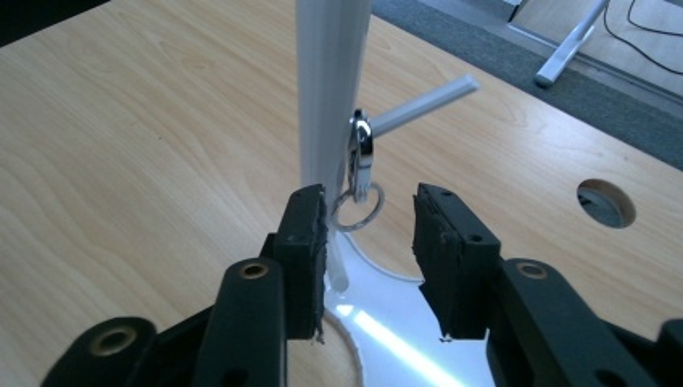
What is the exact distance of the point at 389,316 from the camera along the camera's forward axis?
226mm

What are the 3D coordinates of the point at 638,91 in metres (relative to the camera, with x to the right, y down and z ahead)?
(1.170, -0.401, 1.365)

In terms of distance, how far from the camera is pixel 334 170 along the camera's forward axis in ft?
0.427

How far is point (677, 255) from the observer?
0.920 feet

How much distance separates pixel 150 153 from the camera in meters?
0.294

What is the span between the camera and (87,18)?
14.99 inches

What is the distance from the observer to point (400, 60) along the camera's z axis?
38.4cm

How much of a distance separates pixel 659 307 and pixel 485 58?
4.424 feet

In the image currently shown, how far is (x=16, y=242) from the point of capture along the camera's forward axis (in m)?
0.247

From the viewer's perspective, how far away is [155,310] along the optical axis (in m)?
0.230

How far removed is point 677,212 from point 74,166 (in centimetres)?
51.1

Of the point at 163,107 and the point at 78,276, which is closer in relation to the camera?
the point at 78,276

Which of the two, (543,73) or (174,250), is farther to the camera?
(543,73)

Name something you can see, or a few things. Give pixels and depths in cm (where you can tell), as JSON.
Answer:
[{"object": "small ring", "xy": [358, 226]}, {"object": "peg", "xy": [422, 100], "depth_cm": 12.8}]

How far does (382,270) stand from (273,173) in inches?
4.77

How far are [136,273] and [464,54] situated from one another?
1462mm

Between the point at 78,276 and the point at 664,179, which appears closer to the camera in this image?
the point at 78,276

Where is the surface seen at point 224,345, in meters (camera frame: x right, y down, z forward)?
(-0.017, 0.023, 0.052)
